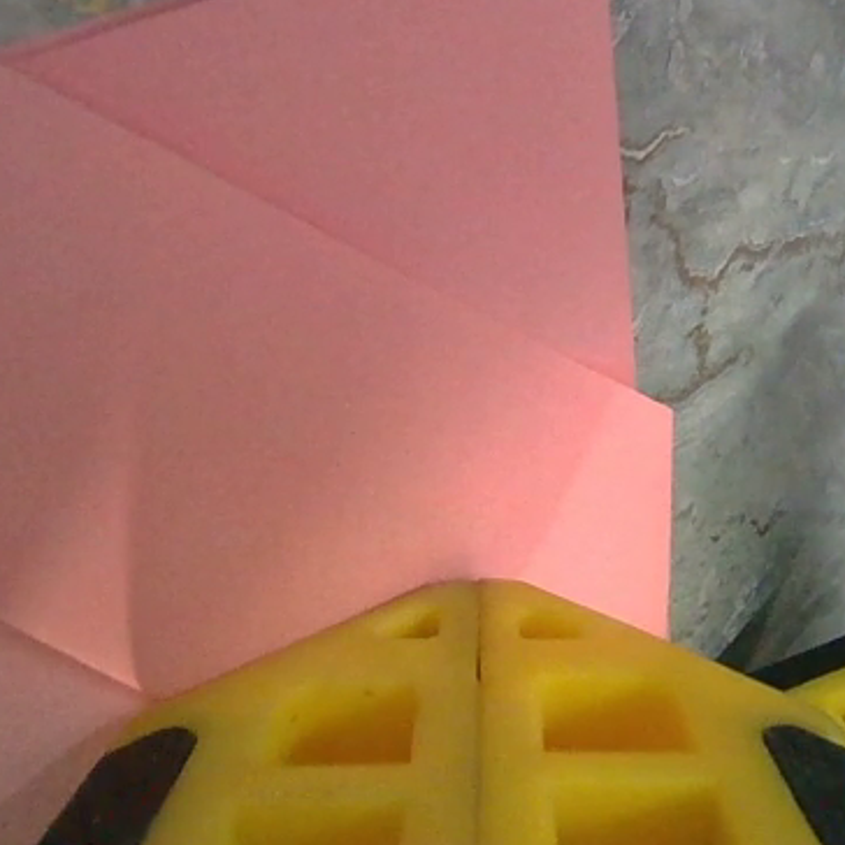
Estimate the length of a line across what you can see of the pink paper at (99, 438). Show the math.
True size ≈ 3.2 cm
Edge pixels: (6, 620), (230, 187)
Apparent size = √((230 - 6)² + (620 - 187)²) = 488 px
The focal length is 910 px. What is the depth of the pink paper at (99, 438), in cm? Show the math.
Depth = focal length · true size / apparent size = 910 · 3.2 / 488 = 6.0 cm
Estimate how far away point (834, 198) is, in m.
0.155
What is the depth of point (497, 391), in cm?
9.0
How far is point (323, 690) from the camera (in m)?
0.070
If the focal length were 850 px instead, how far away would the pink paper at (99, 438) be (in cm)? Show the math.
Depth = focal length · true size / apparent size = 850 · 3.2 / 488 = 5.6 cm
